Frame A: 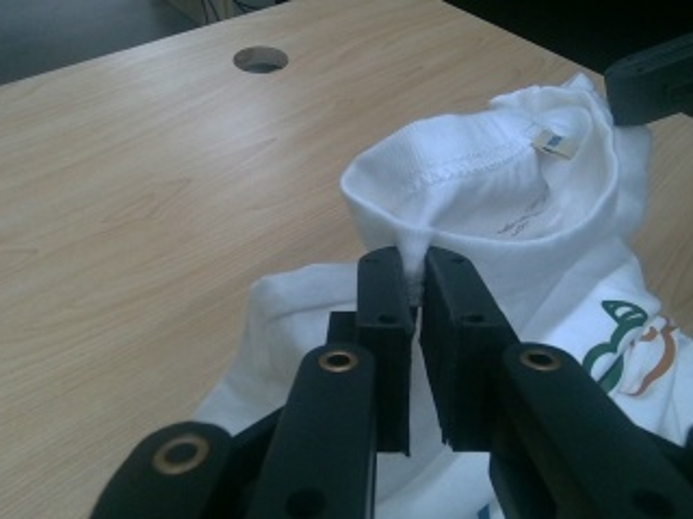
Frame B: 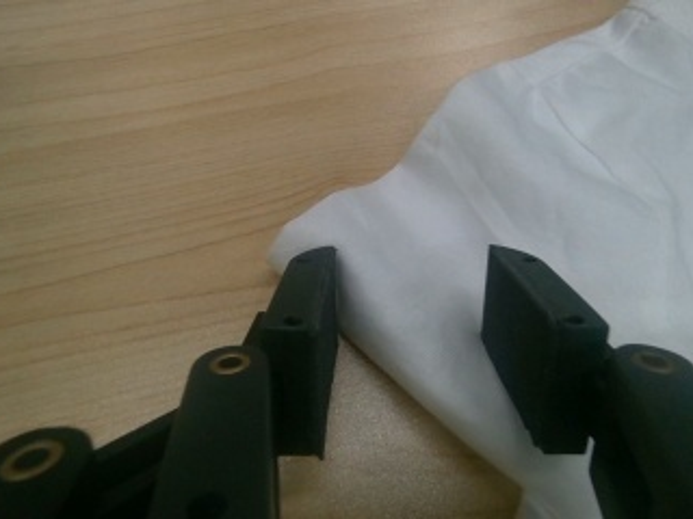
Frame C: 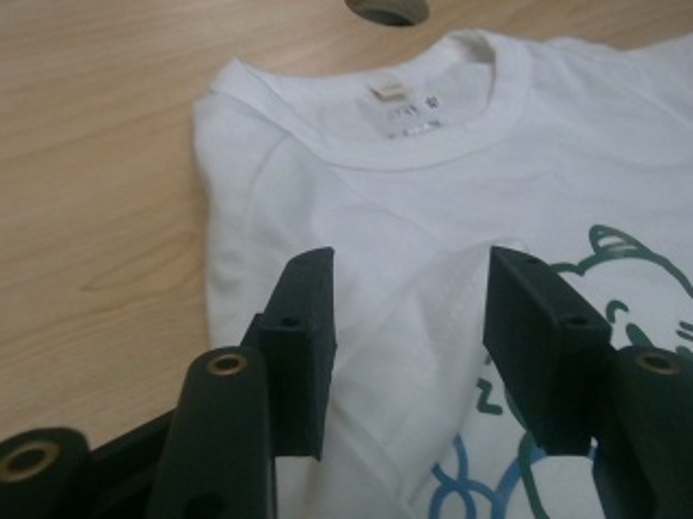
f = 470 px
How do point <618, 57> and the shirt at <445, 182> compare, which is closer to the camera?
the shirt at <445, 182>

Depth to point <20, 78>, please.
7.6 in

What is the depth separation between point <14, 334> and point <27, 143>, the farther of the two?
1.6 in

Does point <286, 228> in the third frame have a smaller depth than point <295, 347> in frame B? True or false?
false

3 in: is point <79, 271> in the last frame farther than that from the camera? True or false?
true

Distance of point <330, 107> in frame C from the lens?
8.1 in

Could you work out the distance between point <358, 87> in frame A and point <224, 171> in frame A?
6.0 in

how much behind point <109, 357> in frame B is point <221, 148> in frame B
1.2 in

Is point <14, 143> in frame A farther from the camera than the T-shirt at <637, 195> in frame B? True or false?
true

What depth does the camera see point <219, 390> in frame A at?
8.9 in

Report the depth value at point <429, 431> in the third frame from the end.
5.3 in

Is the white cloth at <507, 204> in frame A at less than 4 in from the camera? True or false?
false

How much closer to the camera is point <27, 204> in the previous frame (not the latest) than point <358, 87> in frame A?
11.1 in

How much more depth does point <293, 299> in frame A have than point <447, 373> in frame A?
3.3 in

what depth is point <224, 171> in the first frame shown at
13.0 in

